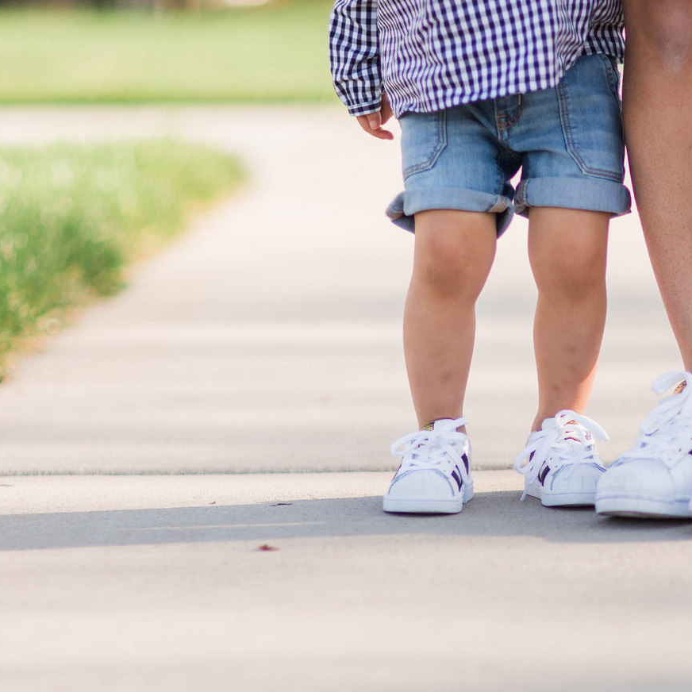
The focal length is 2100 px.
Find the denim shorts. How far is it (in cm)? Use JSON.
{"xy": [517, 144], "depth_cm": 233.2}
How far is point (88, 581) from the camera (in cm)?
204.1
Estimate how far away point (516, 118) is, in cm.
232.9
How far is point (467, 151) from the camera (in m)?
2.32
